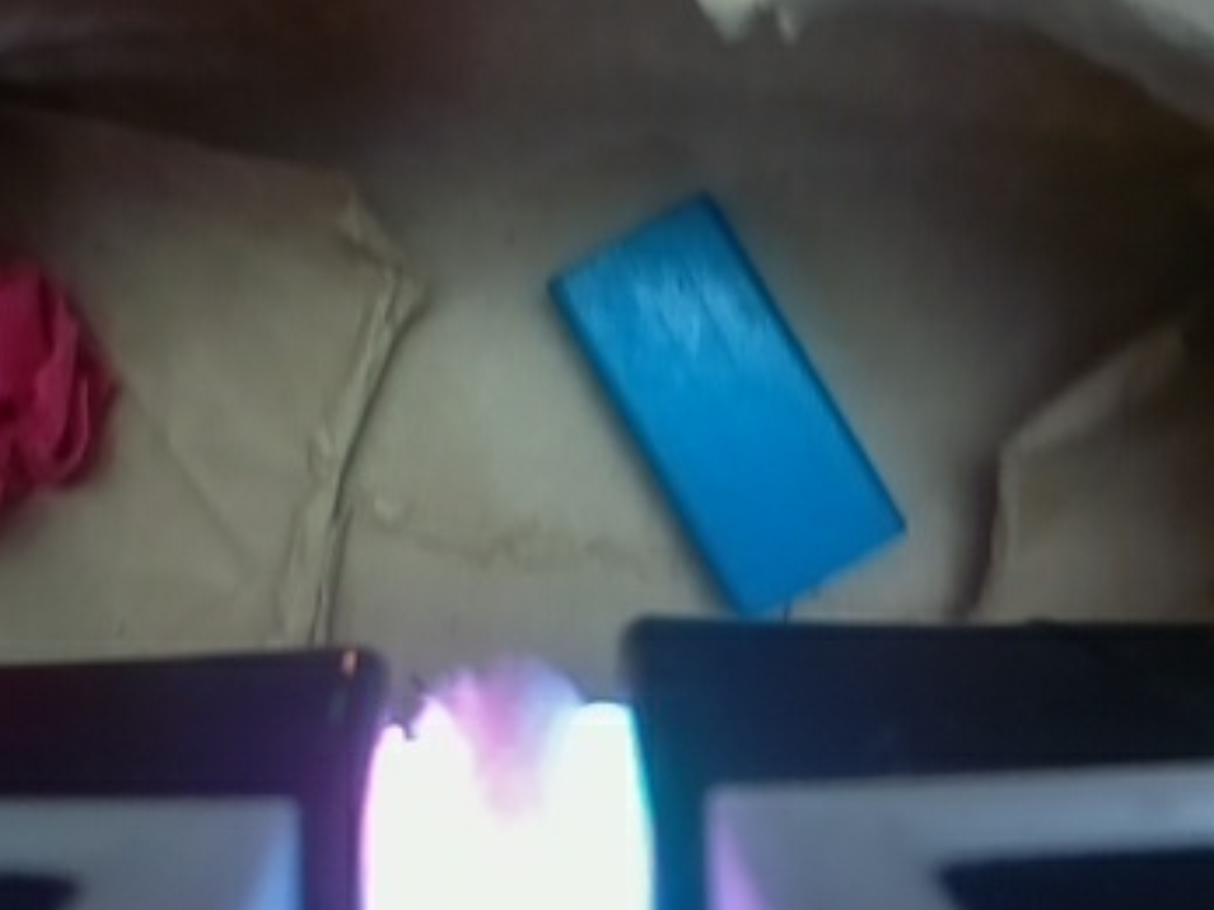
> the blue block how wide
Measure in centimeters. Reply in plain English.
The true width of the blue block is 2.8 cm.
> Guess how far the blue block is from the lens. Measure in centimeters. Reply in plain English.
The camera sees the blue block at a depth of 17.1 cm.
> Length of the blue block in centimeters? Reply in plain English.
The estimated length of the blue block is 5.8 cm.
